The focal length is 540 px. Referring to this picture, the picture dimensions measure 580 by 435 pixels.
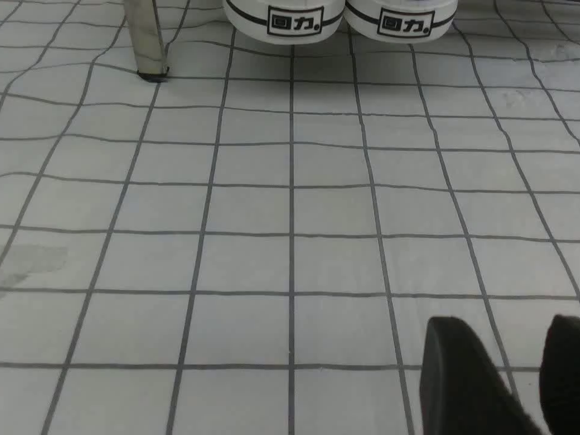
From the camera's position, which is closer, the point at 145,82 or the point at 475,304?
the point at 475,304

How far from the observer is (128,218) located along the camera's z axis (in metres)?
0.297

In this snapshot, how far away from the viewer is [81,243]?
0.282m

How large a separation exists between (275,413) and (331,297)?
6.4cm

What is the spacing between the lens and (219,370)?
0.232 meters

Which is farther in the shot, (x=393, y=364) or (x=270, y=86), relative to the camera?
(x=270, y=86)

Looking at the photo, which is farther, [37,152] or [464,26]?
[464,26]

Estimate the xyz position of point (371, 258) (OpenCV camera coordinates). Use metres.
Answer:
(0.042, 0.021, 0.281)

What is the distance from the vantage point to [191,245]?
0.931ft

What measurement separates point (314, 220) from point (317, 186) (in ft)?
0.095

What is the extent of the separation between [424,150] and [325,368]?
0.571 ft

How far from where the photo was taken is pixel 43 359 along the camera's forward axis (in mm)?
234

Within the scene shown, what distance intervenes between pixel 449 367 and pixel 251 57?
36.9 cm

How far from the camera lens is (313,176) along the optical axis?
0.328 m

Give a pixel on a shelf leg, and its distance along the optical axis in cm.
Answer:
(145, 37), 37.9 cm

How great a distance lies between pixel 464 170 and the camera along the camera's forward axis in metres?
0.337

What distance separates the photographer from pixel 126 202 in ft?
1.004

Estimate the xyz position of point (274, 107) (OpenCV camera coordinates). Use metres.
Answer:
(-0.011, -0.077, 0.380)
